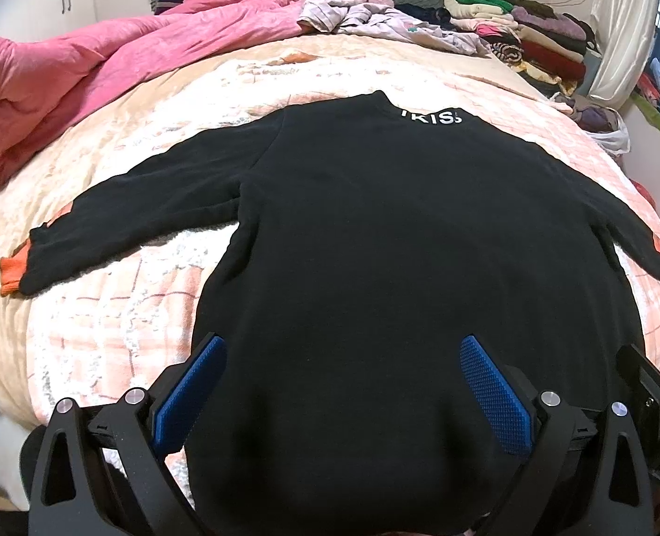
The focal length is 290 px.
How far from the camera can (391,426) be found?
139 mm

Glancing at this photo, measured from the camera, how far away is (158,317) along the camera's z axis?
17.0 cm

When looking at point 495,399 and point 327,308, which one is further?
point 327,308

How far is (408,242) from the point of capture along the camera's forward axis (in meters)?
0.204

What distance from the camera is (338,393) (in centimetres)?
14.8

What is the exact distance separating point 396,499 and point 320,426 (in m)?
0.061

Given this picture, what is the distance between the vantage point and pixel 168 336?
0.536 ft

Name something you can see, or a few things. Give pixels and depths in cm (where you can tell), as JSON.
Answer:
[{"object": "pink duvet", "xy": [85, 82]}, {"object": "black long-sleeved sweater", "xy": [389, 241], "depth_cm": 20.3}]

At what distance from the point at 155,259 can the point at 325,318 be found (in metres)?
0.138

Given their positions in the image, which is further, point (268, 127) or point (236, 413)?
point (268, 127)

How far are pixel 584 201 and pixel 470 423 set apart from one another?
0.323 metres

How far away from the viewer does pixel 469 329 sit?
0.170 meters

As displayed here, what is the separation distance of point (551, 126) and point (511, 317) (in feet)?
1.794

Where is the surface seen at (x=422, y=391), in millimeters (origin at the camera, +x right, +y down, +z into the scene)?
(52, 72, 149)

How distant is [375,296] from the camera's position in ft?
0.588

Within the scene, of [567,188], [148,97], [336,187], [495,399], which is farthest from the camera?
[148,97]

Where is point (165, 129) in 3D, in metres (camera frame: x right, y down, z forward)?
(-0.218, -0.179, 0.302)

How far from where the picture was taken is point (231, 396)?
0.141 metres
